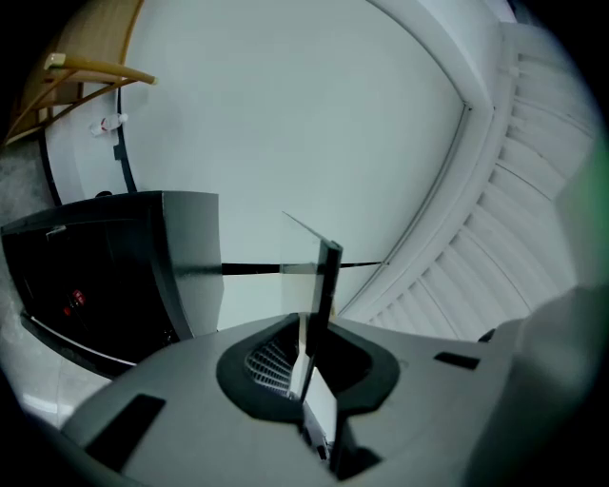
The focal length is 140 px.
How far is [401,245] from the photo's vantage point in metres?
1.41

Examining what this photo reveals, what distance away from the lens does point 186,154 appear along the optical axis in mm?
475

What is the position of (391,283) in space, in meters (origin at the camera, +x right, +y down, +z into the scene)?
(1.053, 0.494, 1.571)

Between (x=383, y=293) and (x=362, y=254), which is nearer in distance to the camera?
(x=362, y=254)

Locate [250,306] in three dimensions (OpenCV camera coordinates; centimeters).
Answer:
(-58.5, 67.7, 141.1)

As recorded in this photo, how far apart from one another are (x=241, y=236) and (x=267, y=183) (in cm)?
38.6

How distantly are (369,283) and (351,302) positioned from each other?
53.9cm

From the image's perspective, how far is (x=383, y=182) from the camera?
86.8cm

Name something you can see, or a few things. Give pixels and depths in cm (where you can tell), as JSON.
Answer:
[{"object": "white wall", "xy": [285, 124], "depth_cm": 53.0}, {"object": "fridge", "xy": [86, 276]}]

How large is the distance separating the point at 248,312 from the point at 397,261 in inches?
70.52

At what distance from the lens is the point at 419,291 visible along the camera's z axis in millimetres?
1452

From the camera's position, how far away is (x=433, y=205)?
3.481 feet

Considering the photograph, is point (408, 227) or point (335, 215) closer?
point (335, 215)

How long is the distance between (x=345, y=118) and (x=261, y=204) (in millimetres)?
637

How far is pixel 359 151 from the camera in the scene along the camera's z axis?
0.69 m

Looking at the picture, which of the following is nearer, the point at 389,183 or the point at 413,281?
the point at 389,183

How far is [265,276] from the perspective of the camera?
113.3 centimetres

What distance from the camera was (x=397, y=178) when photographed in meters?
0.87
